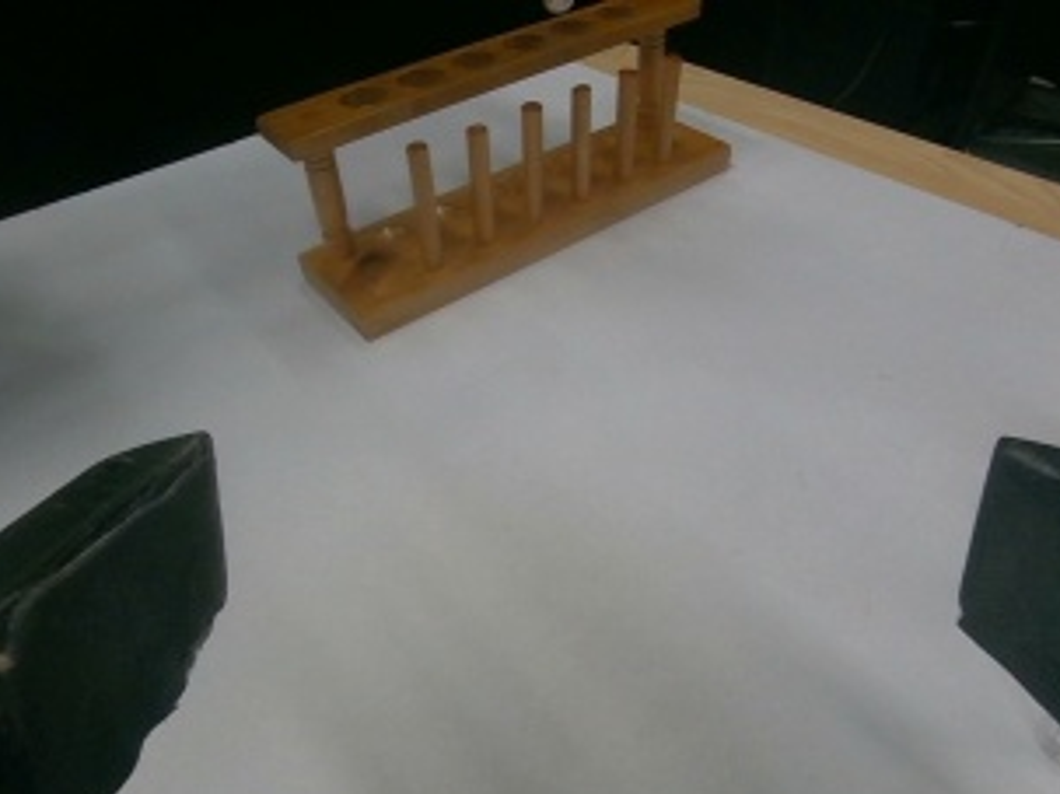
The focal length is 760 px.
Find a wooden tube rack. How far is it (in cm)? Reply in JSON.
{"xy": [397, 267], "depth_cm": 36.1}
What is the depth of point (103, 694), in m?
0.066
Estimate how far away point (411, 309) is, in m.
0.350
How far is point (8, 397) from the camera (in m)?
0.334
